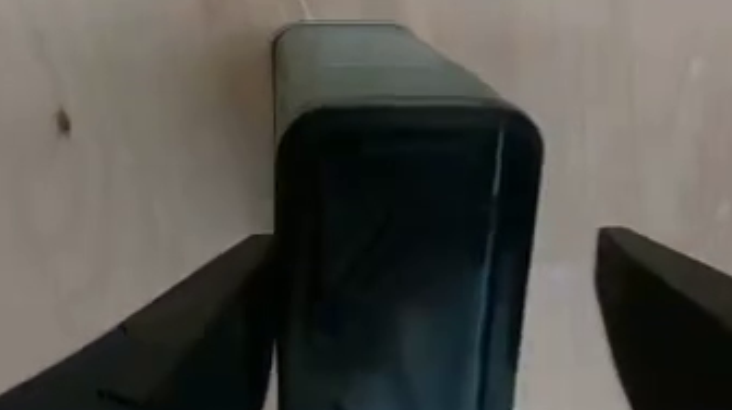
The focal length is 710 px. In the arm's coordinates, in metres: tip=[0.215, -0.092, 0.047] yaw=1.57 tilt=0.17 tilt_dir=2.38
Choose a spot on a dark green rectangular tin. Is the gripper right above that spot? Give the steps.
Dark green rectangular tin: at (405, 300)
Spot straight below the gripper: (431, 264)
Gap right in the picture ~ -0.008 m
Gap up in the picture ~ 0.005 m (measured parallel to the ground, though from here the point appears below the landing spot)
Picture right, in the arm's axes = (cos(yaw), sin(yaw)) = (cos(1.57), sin(1.57)) = (0.001, 1.000)
Picture up, in the arm's axes = (-sin(yaw), cos(yaw)) = (-1.000, 0.001)
Move = gap right * picture right + gap up * picture up = -0.008 * (0.001, 1.000) + 0.005 * (-1.000, 0.001) = (-0.005, -0.008) m
Target = tip + move = (0.215, -0.092) + (-0.005, -0.008) = (0.210, -0.100) m
Length of the move = sqrt((-0.005)**2 + (-0.008)**2) = 0.009 m
Lined up (within 0.02 m)? 0.009 < 0.02, so yes
